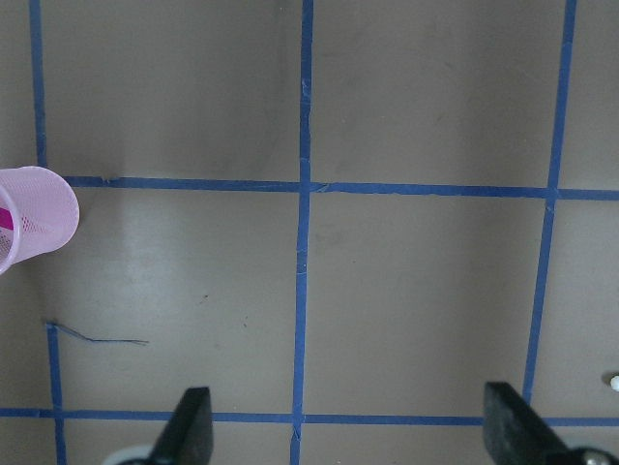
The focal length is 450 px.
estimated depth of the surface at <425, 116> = 418 millimeters.
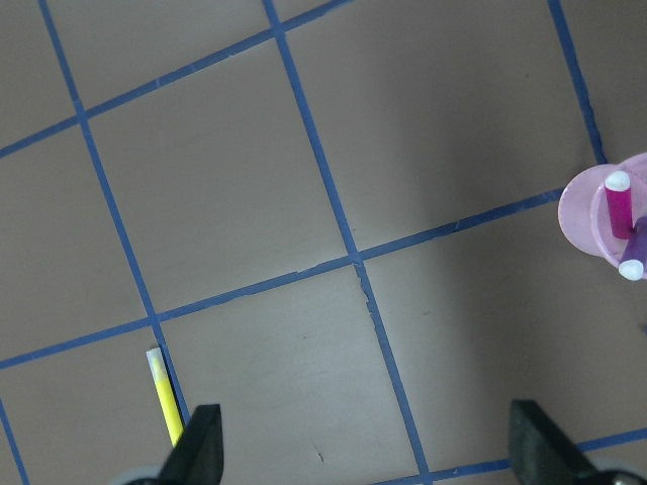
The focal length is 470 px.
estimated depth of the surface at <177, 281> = 520 millimeters.
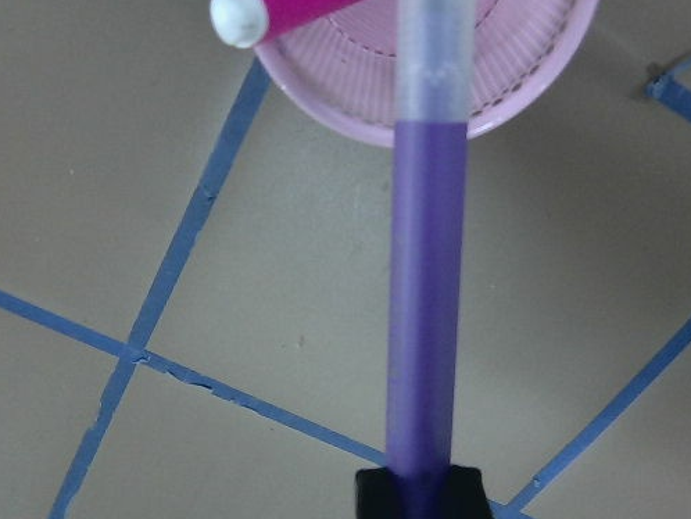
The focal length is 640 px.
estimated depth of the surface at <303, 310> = 304 millimeters.
